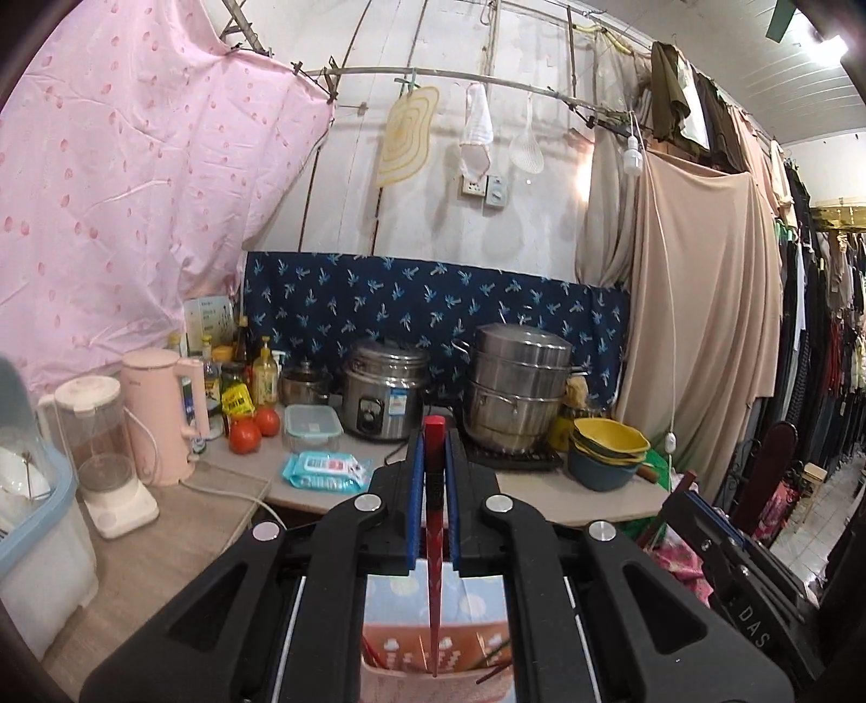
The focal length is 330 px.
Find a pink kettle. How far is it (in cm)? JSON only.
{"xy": [163, 411], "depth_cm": 44.6}
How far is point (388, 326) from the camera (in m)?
1.13
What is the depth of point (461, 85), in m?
1.06
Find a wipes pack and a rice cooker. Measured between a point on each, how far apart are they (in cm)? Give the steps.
Wipes pack: at (325, 472), depth ≈ 64.6 cm
Rice cooker: at (385, 398), depth ≈ 86.7 cm
Difference in the image plane ≈ 16.6 cm
Depth difference = 86.7 − 64.6 = 22.1 cm
Straight-line distance = √(difference in the image plane² + depth difference²) = √(16.6² + 22.1²) = 27.6 cm
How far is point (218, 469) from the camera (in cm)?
57.0
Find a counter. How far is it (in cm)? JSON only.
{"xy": [542, 492], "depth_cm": 75.1}
